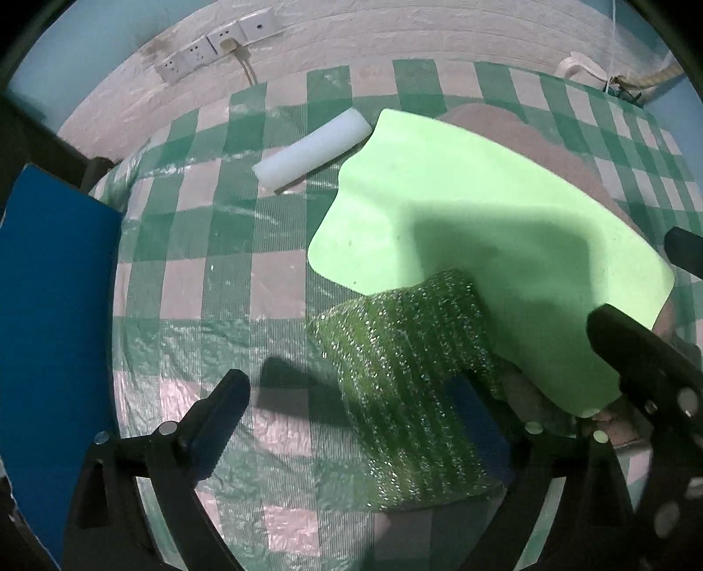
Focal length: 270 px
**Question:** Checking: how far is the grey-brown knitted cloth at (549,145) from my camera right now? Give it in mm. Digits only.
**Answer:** 106

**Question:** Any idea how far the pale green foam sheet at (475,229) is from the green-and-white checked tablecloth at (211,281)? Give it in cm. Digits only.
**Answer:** 13.5

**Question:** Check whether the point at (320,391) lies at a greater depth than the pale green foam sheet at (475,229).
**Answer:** Yes

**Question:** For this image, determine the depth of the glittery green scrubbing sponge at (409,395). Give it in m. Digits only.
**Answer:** 0.104

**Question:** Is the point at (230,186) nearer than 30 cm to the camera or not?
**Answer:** Yes

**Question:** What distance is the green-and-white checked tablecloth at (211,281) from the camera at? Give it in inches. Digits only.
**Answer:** 5.4

